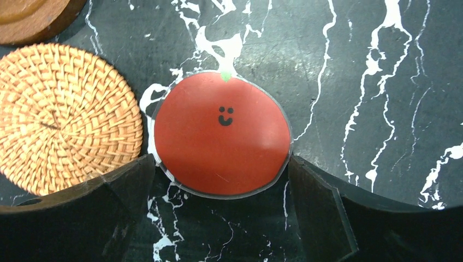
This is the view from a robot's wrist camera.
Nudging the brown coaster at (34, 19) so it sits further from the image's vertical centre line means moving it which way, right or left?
left

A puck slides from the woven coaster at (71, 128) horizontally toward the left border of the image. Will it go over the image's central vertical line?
no

